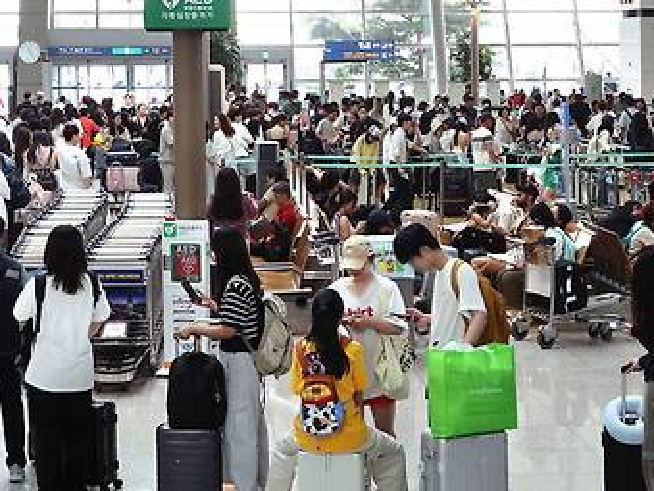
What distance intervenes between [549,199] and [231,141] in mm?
5639

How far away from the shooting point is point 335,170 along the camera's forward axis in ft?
99.9

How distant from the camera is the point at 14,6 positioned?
54411mm

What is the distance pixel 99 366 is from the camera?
14.8m

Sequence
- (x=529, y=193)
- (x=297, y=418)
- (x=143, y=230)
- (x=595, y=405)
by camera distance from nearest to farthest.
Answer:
(x=297, y=418), (x=595, y=405), (x=143, y=230), (x=529, y=193)

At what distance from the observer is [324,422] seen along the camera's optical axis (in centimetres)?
974

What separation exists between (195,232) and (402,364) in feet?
12.5

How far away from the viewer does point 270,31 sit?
5407cm

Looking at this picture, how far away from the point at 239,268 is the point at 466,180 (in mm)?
18262

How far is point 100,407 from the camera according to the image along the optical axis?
11.0m

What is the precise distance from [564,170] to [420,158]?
718cm

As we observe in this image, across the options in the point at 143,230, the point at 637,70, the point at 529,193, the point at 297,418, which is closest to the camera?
the point at 297,418

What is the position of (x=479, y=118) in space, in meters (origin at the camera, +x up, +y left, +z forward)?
(2.08, -2.50, 35.08)

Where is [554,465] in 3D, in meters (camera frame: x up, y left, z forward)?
(-1.22, -1.26, 11.88)

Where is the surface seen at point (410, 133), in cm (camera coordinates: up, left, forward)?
(160, -120, 3071)

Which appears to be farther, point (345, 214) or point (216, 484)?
point (345, 214)

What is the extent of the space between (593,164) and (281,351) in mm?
14856

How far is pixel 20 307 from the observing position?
10662 millimetres

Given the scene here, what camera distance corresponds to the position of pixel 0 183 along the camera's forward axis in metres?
19.7

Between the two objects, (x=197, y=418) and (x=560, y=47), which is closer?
(x=197, y=418)

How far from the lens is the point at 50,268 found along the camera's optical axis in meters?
10.6

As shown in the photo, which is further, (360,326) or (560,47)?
(560,47)

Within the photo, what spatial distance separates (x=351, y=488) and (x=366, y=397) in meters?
0.68
